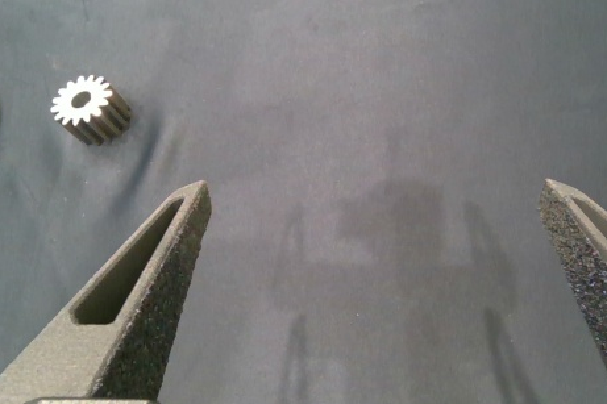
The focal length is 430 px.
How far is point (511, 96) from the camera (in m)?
0.272
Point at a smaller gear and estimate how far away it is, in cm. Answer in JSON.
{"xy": [90, 108], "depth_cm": 28.0}
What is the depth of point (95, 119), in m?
0.280
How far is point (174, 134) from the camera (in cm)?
29.2
